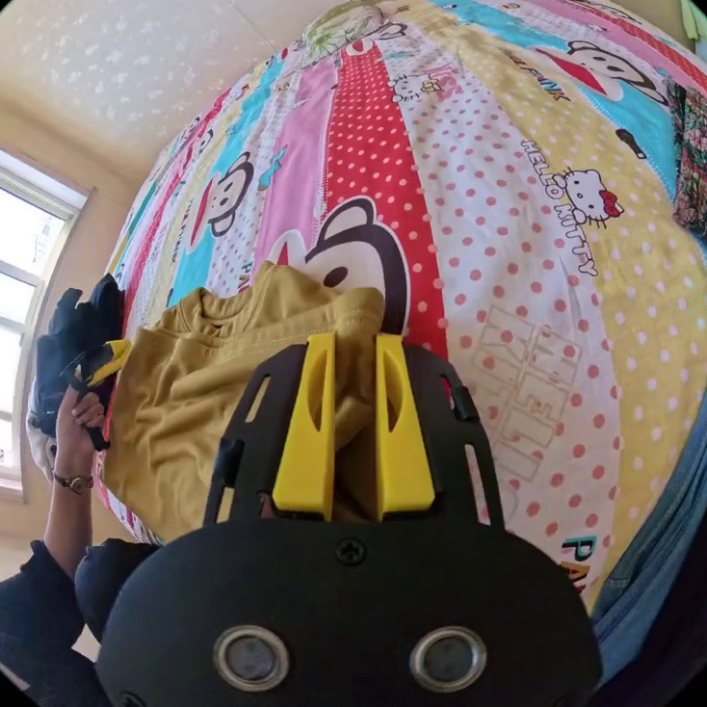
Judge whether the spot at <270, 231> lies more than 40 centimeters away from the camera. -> no
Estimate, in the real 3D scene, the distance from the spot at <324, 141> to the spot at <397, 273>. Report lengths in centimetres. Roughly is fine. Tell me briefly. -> Straight line: 25 centimeters.
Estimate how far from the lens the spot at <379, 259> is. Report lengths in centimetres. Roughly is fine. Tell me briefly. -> Looks like 21 centimeters.
